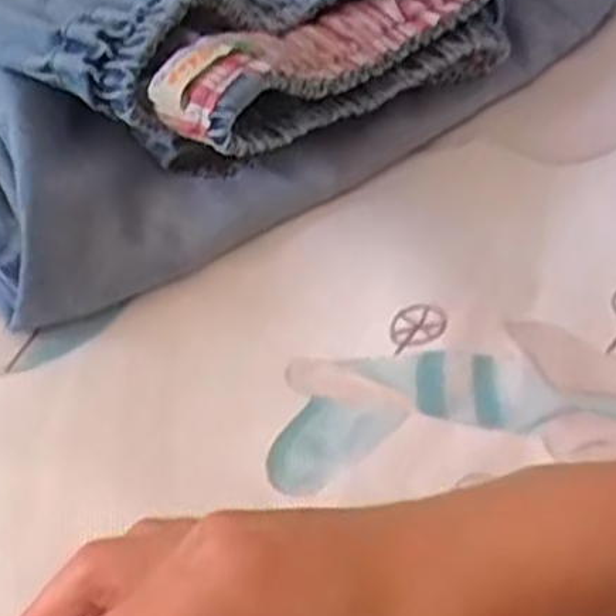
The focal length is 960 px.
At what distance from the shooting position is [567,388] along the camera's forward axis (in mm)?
329

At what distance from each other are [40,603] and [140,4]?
224 millimetres

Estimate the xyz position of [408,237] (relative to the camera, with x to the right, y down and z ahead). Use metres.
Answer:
(0.038, -0.027, 0.368)

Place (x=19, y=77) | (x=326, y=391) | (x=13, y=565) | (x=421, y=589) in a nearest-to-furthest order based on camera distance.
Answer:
(x=421, y=589) → (x=13, y=565) → (x=326, y=391) → (x=19, y=77)

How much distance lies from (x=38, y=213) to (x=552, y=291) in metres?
0.190

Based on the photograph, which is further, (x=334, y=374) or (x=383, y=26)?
(x=383, y=26)

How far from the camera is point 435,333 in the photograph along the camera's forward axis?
0.342 meters

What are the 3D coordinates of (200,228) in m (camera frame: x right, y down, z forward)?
(-0.041, -0.030, 0.365)

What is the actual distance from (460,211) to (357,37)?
84 mm

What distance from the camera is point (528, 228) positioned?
375mm

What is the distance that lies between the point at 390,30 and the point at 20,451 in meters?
0.218

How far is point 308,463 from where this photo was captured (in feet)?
1.083

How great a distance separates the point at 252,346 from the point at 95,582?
10.9 cm

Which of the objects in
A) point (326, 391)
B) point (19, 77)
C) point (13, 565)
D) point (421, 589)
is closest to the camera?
point (421, 589)

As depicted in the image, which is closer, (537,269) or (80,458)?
(80,458)

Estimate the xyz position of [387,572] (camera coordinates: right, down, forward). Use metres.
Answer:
(0.020, 0.066, 0.247)

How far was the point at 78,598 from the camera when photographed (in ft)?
0.898

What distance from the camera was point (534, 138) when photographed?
40.3 cm

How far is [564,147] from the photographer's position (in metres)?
0.404

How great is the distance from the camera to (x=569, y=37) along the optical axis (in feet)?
1.393

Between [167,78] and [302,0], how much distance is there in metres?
0.079

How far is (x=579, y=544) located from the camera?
0.248 meters

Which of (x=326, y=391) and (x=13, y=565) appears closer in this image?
(x=13, y=565)
